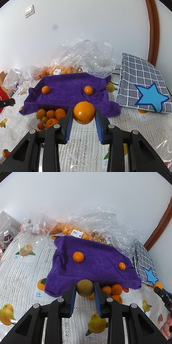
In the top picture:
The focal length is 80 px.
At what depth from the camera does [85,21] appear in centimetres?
37.1

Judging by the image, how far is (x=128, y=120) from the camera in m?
0.201

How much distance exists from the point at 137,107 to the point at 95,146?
0.562ft

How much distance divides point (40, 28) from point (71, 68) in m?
0.376

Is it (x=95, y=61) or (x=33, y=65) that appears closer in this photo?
(x=95, y=61)

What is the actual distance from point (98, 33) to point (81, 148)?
54.4 cm

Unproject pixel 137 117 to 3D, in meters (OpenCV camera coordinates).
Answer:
(0.160, 0.094, 0.202)

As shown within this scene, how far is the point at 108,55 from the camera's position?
328 millimetres

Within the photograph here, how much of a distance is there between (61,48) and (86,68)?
0.801ft

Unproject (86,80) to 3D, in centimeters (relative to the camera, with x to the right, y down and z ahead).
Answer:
(0.2, -2.6, 39.1)

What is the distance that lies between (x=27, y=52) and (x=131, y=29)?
77.9 cm

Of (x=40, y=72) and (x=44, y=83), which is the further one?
(x=40, y=72)

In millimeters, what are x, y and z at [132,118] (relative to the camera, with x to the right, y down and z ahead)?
(140, 96, 204)

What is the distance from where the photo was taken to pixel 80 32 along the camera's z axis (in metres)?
0.417

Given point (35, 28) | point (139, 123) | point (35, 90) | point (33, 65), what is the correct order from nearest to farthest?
point (139, 123) → point (35, 90) → point (35, 28) → point (33, 65)

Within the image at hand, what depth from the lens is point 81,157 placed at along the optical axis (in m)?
0.136

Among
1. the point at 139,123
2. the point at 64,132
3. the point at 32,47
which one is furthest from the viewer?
the point at 32,47

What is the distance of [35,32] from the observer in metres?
0.402

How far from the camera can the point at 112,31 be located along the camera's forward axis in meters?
0.393

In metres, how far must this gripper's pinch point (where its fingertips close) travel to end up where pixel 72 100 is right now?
0.175

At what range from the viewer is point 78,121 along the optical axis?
0.332ft

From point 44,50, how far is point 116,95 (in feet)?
1.807

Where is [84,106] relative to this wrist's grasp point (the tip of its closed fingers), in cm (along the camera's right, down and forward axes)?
(0.0, -1.6, -2.2)

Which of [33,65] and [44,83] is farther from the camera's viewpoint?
[33,65]

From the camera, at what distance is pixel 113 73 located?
16.32 inches

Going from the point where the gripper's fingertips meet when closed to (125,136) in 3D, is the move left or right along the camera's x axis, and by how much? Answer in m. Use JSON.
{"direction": "right", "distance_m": 0.040}

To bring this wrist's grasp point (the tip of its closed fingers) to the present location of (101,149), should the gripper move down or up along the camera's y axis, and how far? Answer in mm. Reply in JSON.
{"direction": "down", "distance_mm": 110}
